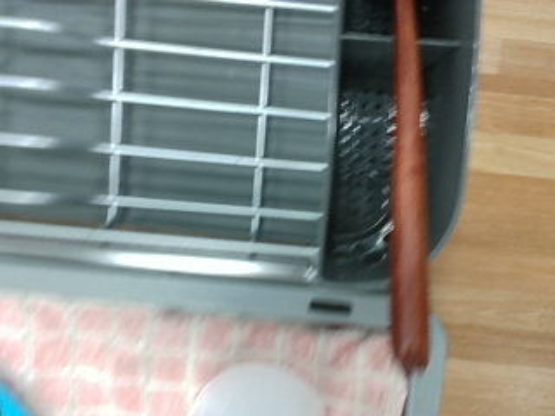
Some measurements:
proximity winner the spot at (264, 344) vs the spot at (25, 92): the spot at (264, 344)
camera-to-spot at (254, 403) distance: 27.5 centimeters
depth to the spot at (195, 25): 31.6 centimeters
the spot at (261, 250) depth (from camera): 28.3 centimeters
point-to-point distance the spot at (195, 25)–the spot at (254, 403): 21.6 centimeters
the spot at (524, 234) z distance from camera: 36.9 centimeters
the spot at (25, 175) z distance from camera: 32.5 centimeters
